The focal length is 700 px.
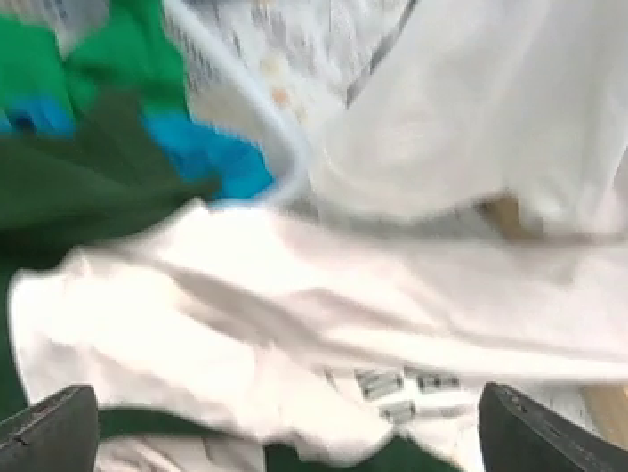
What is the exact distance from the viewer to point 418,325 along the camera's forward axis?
0.467 meters

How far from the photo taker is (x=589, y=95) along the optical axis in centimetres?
32.2

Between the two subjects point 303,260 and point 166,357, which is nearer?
point 166,357

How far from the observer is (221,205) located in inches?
17.35

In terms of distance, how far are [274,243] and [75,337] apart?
0.432ft

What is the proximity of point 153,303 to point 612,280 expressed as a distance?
306mm

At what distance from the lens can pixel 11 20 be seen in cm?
52.5

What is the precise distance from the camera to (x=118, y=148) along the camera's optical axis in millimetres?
465

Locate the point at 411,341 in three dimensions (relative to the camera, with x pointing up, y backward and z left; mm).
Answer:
(-72, -473, -67)

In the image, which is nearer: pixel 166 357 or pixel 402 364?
pixel 166 357

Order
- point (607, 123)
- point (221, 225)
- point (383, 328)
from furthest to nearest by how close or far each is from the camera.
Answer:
point (383, 328), point (221, 225), point (607, 123)

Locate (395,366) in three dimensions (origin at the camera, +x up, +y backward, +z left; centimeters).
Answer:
(-9.0, -47.9, -5.7)

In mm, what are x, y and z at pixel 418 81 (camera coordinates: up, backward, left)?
(68, -321, -47)

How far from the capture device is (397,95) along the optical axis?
329 mm

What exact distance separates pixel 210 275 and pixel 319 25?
36.8 centimetres

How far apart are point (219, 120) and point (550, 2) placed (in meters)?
0.306

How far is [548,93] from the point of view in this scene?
0.331 metres

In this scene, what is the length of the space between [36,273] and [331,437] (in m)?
0.197

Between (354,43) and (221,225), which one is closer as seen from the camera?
(221,225)

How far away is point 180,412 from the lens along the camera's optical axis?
405mm

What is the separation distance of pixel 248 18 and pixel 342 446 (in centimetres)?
44.8

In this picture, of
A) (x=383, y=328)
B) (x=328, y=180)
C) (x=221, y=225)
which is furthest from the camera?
(x=383, y=328)

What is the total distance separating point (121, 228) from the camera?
1.333 feet
